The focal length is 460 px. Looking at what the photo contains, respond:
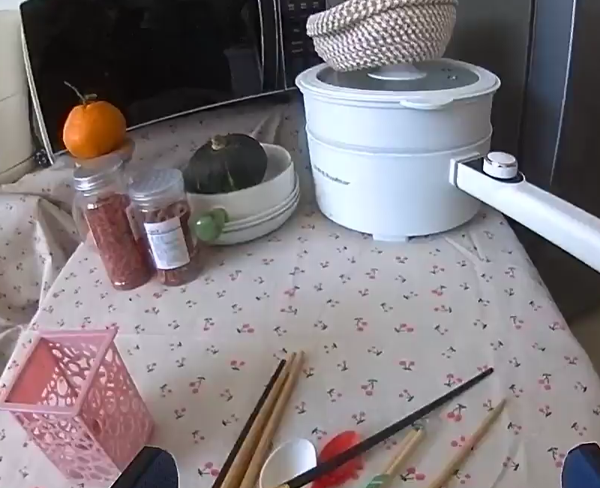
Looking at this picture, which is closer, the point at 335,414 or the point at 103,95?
the point at 335,414

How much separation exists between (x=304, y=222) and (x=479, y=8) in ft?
1.349

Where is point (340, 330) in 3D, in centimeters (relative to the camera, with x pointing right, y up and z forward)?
(3.7, -8.1, 42.6)

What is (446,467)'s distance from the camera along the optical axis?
28.7cm

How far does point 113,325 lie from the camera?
46.9 centimetres

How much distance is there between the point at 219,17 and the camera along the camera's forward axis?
61.6 centimetres

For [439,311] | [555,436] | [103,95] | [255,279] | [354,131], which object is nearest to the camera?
[555,436]

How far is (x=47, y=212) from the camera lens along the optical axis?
25.79 inches

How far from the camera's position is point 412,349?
394mm

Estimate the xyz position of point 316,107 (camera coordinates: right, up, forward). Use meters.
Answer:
(0.014, 0.149, 0.492)

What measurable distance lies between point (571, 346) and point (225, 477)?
0.323 m

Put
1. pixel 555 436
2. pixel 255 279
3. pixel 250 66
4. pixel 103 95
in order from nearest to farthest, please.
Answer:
pixel 555 436 → pixel 255 279 → pixel 103 95 → pixel 250 66

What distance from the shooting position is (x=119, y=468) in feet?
0.938

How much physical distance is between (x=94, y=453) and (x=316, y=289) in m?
0.278

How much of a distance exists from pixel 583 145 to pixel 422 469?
0.501m

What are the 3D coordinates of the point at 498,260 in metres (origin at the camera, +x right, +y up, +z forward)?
(0.221, -0.014, 0.486)

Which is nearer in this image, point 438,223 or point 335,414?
point 335,414

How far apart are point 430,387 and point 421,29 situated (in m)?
0.363

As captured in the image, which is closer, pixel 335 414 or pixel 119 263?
pixel 335 414

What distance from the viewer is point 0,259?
2.111 feet

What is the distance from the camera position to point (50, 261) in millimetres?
667

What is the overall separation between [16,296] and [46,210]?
16.6cm

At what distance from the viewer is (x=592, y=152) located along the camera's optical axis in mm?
561
